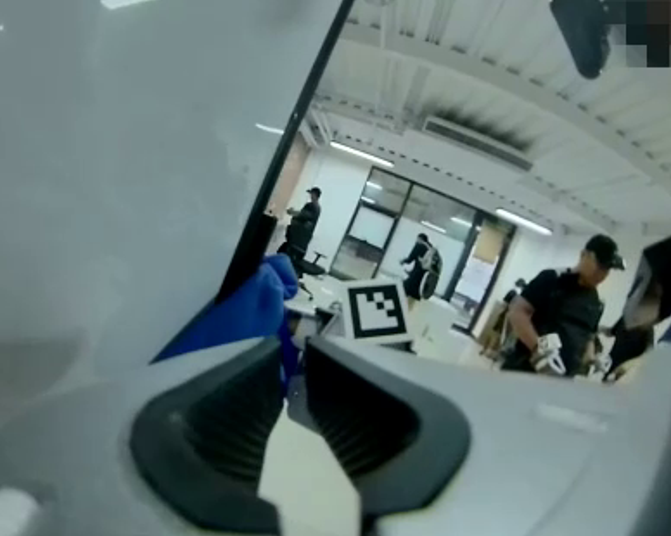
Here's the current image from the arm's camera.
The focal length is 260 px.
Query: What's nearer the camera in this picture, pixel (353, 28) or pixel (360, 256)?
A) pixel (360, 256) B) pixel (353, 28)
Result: B
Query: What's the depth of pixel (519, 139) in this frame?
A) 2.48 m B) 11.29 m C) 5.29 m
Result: A
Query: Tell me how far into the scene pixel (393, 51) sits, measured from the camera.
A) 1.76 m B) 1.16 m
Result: A
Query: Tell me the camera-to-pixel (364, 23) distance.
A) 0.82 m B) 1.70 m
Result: B
